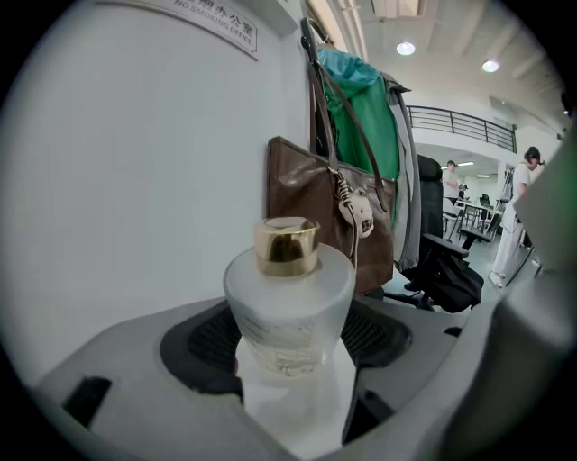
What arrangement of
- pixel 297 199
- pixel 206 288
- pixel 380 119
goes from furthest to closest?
pixel 380 119 > pixel 297 199 > pixel 206 288

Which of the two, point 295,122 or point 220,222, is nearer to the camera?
point 220,222

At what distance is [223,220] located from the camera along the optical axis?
0.500ft

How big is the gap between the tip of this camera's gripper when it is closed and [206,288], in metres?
0.114

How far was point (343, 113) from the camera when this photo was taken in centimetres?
32.4

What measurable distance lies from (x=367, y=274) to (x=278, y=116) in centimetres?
34.6

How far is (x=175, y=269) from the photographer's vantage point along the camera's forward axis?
11.1 centimetres

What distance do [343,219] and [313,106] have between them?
253 mm

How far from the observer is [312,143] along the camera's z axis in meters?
0.249

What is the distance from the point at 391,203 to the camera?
318 mm

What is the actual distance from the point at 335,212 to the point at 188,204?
200 millimetres

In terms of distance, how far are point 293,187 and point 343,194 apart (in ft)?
0.250

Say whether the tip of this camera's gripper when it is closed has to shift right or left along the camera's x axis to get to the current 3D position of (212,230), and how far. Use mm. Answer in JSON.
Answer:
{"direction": "left", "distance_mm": 95}

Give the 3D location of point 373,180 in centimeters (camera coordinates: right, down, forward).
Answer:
(19.3, -11.2, 27.0)

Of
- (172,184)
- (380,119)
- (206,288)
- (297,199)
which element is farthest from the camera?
(380,119)

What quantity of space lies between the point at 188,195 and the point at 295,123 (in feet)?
0.750

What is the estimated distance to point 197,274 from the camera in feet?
0.433

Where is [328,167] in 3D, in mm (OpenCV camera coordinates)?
(66, -104, 210)

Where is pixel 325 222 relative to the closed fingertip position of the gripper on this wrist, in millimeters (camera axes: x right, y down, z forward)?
(52, -64, 105)

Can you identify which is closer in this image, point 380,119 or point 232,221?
point 232,221

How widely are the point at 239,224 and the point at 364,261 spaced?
245 mm

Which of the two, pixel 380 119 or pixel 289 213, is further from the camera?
pixel 380 119

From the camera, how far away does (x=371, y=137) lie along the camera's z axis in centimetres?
32.0

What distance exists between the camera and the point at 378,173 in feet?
0.864

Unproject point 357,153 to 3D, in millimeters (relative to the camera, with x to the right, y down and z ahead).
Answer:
(206, -229, 353)

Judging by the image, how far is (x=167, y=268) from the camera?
105mm
